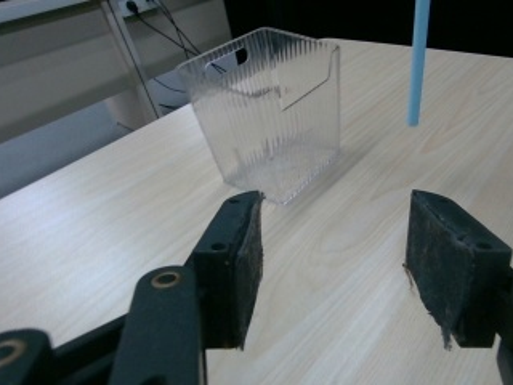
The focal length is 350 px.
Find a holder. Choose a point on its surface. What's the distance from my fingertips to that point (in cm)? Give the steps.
Where the fingertips would meet: at (337, 215), depth ≈ 11.4 cm
Holder: at (268, 109), depth ≈ 24.7 cm
Forward = object depth - fingertip depth = 24.7 - 11.4 = 13.3 cm
Right of the fingertips ≈ -3.7 cm
Down from the fingertips ≈ -6.6 cm
Straight-line distance = sqrt(forward^2 + right^2 + down^2) = sqrt(13.3^2 + (-3.7)^2 + (-6.6)^2) = 15.3 cm
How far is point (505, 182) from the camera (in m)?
0.298
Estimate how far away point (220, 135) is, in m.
0.290
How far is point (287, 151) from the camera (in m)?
0.283
